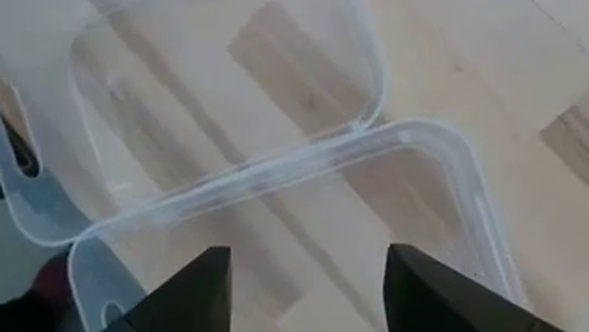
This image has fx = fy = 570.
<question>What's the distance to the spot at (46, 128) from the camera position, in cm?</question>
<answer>about 37 centimeters</answer>
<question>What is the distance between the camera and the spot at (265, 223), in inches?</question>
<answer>about 13 inches</answer>
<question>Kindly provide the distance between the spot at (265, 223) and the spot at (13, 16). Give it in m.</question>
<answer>about 0.22 meters</answer>
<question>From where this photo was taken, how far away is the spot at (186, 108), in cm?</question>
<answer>about 34 centimeters</answer>
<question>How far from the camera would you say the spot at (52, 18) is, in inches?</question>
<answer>about 14 inches</answer>
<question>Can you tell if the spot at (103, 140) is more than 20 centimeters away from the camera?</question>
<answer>yes</answer>
